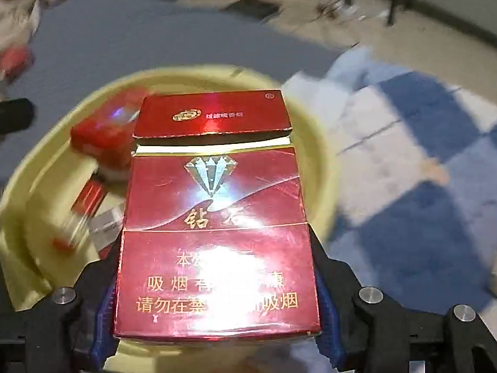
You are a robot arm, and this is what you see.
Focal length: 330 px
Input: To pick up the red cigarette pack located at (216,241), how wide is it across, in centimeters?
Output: 5.4cm, roughly.
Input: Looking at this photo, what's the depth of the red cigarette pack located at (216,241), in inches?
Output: I'd say 3.6in.
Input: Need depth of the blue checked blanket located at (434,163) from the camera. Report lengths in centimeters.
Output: Roughly 28.4cm from the viewpoint.
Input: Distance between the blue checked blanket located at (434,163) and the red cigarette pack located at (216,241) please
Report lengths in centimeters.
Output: It comes to 29.2cm.
